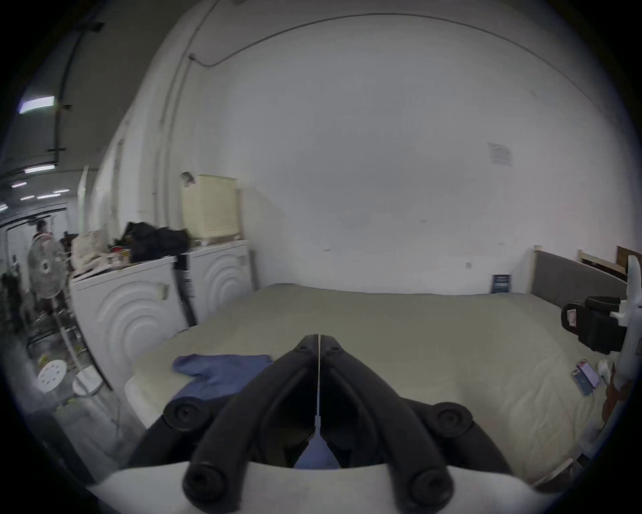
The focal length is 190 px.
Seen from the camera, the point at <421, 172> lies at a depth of 102 cm.
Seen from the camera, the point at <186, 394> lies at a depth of 35 cm.
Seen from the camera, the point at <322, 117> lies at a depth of 111 cm.
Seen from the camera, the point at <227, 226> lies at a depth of 128 cm.
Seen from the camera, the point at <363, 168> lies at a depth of 112 cm.
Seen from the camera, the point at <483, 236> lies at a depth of 95 cm.
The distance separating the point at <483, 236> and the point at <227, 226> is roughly 180 cm.
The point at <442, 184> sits 99 cm from the camera.
